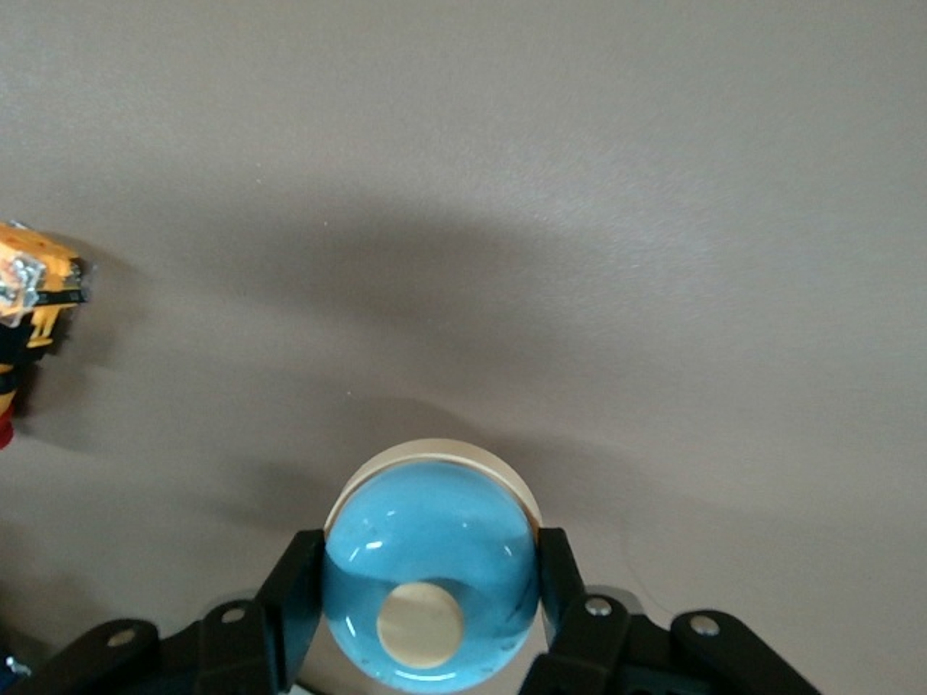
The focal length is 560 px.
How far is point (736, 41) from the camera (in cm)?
18.2
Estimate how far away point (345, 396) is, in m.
0.21
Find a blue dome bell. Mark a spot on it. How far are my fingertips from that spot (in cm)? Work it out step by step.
Where the fingertips would meet: at (429, 553), depth: about 16.4 cm
Blue dome bell: at (430, 572), depth: about 12.6 cm
Ahead = object depth - fingertip depth = 12.6 - 16.4 = -3.8 cm
Right of the fingertips: about 0.3 cm
Down from the fingertips: about -1.0 cm
Straight-line distance = sqrt(ahead^2 + right^2 + down^2) = sqrt((-3.8)^2 + 0.3^2 + (-1.0)^2) = 3.9 cm
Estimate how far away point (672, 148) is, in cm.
18.9
